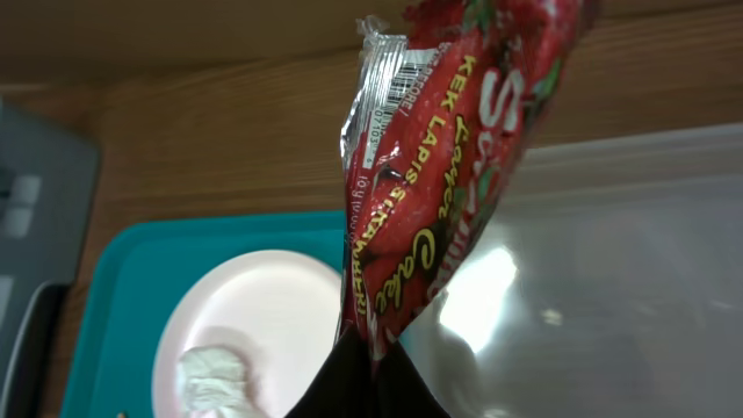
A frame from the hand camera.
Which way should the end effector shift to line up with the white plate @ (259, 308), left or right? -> left
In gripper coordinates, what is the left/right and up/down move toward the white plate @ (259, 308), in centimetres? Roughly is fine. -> 9 cm left; 14 cm down
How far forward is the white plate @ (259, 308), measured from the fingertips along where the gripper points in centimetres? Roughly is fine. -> 19 cm
